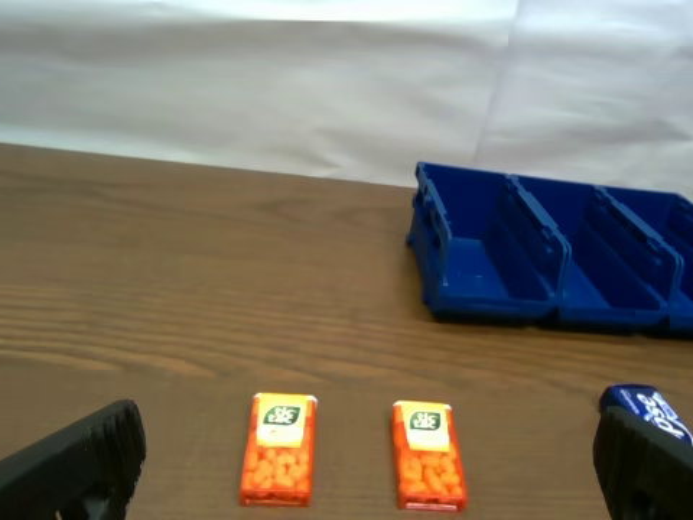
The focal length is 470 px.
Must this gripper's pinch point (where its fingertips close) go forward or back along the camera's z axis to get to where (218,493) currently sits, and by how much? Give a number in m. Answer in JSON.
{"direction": "forward", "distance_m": 0.152}

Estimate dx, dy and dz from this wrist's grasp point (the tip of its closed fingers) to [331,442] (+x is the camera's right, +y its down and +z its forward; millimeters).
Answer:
(-12, 74, 186)

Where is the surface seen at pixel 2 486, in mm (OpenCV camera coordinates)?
(-49, 32, 68)

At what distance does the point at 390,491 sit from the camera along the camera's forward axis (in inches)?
10.20

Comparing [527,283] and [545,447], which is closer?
[545,447]

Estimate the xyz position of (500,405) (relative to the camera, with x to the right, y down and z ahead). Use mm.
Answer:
(108, 101, 322)

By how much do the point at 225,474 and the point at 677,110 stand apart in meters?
0.650

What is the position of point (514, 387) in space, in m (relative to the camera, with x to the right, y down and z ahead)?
(0.123, 0.093, 0.337)

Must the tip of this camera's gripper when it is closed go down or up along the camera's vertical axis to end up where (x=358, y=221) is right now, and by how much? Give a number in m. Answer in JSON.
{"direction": "up", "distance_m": 0.079}

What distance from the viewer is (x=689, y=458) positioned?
0.068m

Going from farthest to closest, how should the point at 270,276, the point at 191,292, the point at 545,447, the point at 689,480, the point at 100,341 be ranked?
the point at 270,276, the point at 191,292, the point at 100,341, the point at 545,447, the point at 689,480

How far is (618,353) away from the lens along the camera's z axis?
1.252 feet

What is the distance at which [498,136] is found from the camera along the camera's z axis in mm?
579

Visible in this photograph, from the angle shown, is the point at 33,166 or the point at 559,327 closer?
the point at 559,327

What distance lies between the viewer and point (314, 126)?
0.570 m

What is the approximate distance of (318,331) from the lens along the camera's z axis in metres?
0.363

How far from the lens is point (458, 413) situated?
31.2cm

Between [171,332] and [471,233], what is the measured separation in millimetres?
317

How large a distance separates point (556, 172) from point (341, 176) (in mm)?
283

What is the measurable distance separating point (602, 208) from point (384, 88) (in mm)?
272

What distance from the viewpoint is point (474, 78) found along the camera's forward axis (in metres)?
0.539

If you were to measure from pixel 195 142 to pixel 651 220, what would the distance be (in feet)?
1.756

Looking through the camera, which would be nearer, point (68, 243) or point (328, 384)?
point (328, 384)

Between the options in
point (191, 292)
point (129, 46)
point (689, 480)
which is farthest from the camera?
point (129, 46)

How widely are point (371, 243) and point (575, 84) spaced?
31.9 centimetres

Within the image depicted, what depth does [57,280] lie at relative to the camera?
1.233ft

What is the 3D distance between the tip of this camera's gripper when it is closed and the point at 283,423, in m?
0.191
